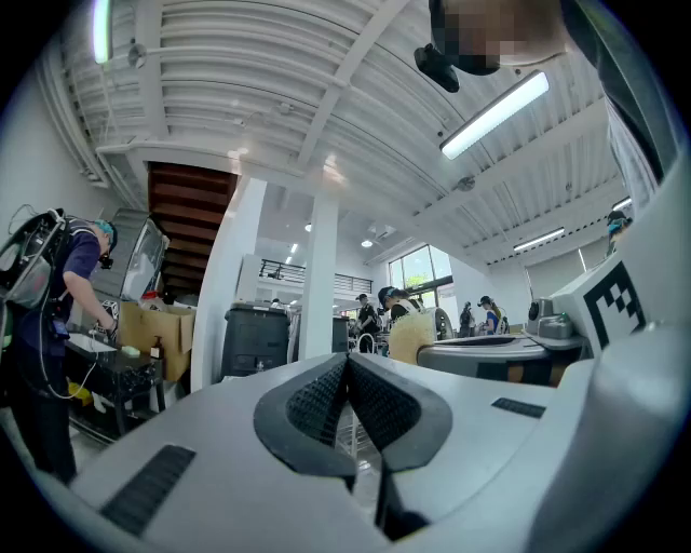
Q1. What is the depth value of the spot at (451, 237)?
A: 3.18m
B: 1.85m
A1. A

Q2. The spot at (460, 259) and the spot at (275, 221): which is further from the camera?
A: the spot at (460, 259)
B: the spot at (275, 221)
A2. B

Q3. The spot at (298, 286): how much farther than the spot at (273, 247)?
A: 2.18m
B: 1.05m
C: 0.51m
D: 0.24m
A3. B

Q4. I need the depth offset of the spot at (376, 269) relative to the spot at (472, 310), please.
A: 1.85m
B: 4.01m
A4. A

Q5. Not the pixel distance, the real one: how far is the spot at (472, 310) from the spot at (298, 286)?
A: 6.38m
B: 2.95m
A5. A

